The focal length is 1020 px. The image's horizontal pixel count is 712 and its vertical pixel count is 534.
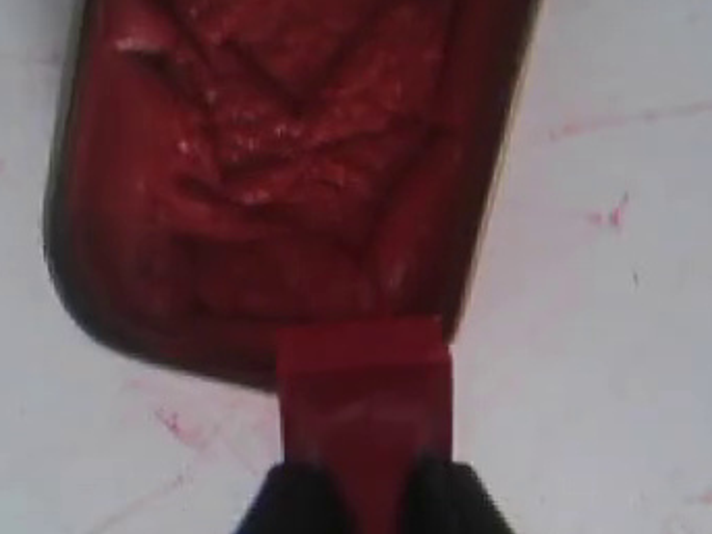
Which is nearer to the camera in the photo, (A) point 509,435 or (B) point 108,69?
(B) point 108,69

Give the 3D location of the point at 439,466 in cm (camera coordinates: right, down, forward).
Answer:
(0.9, 2.2, 11.3)

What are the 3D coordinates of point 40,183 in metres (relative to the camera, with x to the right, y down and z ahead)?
(-0.069, -0.018, 0.223)

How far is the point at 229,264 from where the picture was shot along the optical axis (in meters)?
0.212

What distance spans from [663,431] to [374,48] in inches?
4.07

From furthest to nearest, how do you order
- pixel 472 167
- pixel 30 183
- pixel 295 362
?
pixel 30 183
pixel 472 167
pixel 295 362

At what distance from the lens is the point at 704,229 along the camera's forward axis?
215mm

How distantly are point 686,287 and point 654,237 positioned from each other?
1.3 centimetres

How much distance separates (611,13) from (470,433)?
9.4 centimetres

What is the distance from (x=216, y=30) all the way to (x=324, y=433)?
113 mm

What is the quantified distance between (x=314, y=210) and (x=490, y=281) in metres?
0.042

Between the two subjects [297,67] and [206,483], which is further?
[206,483]

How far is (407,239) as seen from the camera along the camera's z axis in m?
0.207

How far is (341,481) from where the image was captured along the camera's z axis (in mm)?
115

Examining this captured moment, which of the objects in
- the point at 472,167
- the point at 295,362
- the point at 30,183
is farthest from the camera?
the point at 30,183

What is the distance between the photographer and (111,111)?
0.666 feet

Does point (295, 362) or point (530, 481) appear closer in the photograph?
point (295, 362)

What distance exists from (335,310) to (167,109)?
53 millimetres

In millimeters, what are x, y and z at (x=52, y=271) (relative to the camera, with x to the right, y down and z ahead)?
(-60, 1, 202)

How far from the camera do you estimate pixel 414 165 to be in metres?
0.206

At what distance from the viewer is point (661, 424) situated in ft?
0.734

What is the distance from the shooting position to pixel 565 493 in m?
0.228

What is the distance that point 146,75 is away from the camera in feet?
0.665
